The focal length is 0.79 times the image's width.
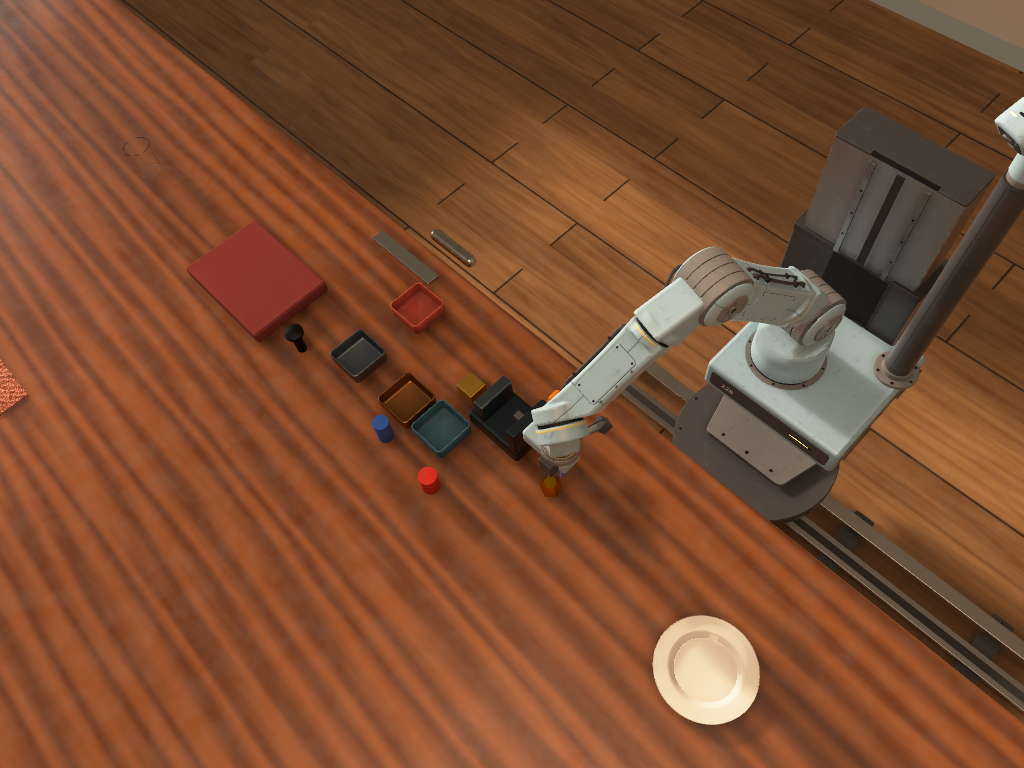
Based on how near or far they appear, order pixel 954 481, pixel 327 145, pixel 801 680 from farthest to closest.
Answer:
pixel 327 145, pixel 954 481, pixel 801 680

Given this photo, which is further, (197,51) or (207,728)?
(197,51)

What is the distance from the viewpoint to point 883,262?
1.596 metres

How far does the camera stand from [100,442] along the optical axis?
1719 mm

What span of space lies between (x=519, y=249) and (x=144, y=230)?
128.7 centimetres

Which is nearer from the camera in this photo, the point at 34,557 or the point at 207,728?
the point at 207,728

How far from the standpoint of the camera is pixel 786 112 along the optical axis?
3140 mm

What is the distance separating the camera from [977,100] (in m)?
3.104

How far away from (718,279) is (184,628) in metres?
1.132

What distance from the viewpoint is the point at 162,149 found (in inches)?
84.50

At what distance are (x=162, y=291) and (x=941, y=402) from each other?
7.266ft

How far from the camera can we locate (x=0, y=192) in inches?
82.97

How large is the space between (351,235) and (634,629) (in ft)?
3.648

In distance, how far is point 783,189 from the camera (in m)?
2.951

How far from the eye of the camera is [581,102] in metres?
3.243

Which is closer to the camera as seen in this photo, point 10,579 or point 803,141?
point 10,579

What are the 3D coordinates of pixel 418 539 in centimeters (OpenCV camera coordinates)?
(-17.9, 29.7, 156.5)

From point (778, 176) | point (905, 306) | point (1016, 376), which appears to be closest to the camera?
point (905, 306)

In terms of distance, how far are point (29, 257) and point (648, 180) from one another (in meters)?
2.012

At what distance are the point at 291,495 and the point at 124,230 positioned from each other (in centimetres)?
87.7

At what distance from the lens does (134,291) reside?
6.283 feet

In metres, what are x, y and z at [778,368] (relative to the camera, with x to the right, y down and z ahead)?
(0.536, -0.031, 1.649)

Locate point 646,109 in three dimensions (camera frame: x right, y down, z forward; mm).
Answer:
(525, -1072, 3199)
